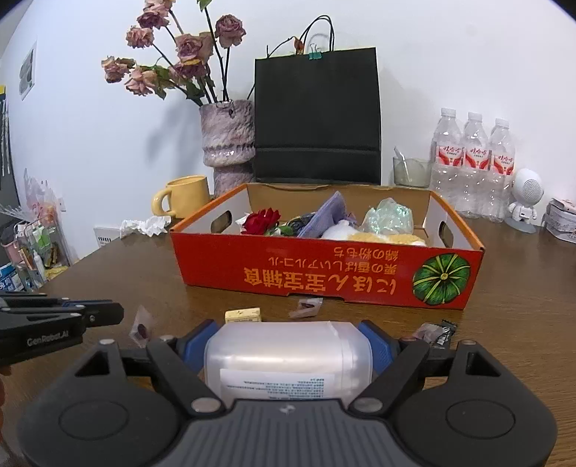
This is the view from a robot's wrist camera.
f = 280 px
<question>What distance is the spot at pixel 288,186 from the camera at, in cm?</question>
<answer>The depth is 46.6 centimeters.</answer>
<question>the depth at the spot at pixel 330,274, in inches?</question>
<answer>Maybe 10.1 inches.</answer>
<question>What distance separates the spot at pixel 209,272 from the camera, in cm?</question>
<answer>About 29.4 centimeters.</answer>
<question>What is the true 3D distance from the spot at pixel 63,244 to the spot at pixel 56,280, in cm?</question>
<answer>It's about 145.5 centimeters.</answer>
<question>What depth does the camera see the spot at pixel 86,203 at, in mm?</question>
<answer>About 1066 millimeters.</answer>
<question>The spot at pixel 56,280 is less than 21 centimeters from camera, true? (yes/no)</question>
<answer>no</answer>
